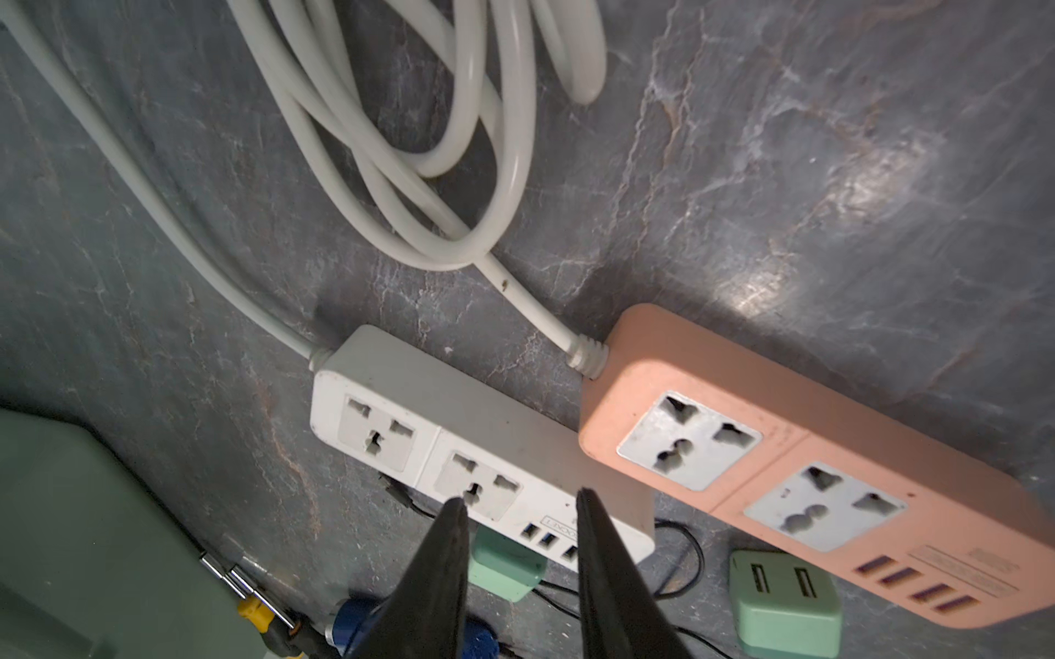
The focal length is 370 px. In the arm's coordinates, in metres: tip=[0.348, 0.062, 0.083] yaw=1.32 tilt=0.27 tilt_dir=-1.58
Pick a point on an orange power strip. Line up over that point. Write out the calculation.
Orange power strip: at (701, 417)
Going straight down, the gripper lands at: (566, 357)
Error right in the picture ~ 0.047 m
Error up in the picture ~ 0.008 m (measured in the arm's xy plane; from this camera angle, the point appears below the landing spot)
Picture right, in the arm's axes = (cos(yaw), sin(yaw)) = (cos(1.32), sin(1.32)) = (0.248, 0.969)
Picture up, in the arm's axes = (-sin(yaw), cos(yaw)) = (-0.969, 0.248)
Move = error right * picture right + error up * picture up = 0.047 * (0.248, 0.969) + 0.008 * (-0.969, 0.248) = (0.004, 0.048) m
Target = tip + move = (0.348, 0.062) + (0.004, 0.048) = (0.352, 0.110) m
Length of the move = sqrt(0.004**2 + 0.048**2) = 0.048 m
Lined up already (within 0.02 m)? 0.048 >= 0.02, so no
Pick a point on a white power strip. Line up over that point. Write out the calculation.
White power strip: at (401, 410)
Going straight down, the gripper lands at: (566, 357)
Error right in the picture ~ -0.065 m
Error up in the picture ~ -0.018 m
Picture right, in the arm's axes = (cos(yaw), sin(yaw)) = (cos(1.32), sin(1.32)) = (0.248, 0.969)
Picture up, in the arm's axes = (-sin(yaw), cos(yaw)) = (-0.969, 0.248)
Move = error right * picture right + error up * picture up = -0.065 * (0.248, 0.969) + (-0.018) * (-0.969, 0.248) = (0.001, -0.067) m
Target = tip + move = (0.348, 0.062) + (0.001, -0.067) = (0.349, -0.005) m
Length of the move = sqrt(0.001**2 + (-0.067)**2) = 0.067 m
Lined up already (within 0.02 m)? 0.067 >= 0.02, so no
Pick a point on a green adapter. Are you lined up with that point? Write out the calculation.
Green adapter: at (786, 600)
Going straight down, the gripper lands at: (566, 357)
Error right in the picture ~ 0.110 m
Error up in the picture ~ -0.095 m
Picture right, in the arm's axes = (cos(yaw), sin(yaw)) = (cos(1.32), sin(1.32)) = (0.248, 0.969)
Picture up, in the arm's axes = (-sin(yaw), cos(yaw)) = (-0.969, 0.248)
Move = error right * picture right + error up * picture up = 0.110 * (0.248, 0.969) + (-0.095) * (-0.969, 0.248) = (0.119, 0.083) m
Target = tip + move = (0.348, 0.062) + (0.119, 0.083) = (0.467, 0.145) m
Length of the move = sqrt(0.119**2 + 0.083**2) = 0.145 m
Lined up (within 0.02 m)? 0.145 >= 0.02, so no
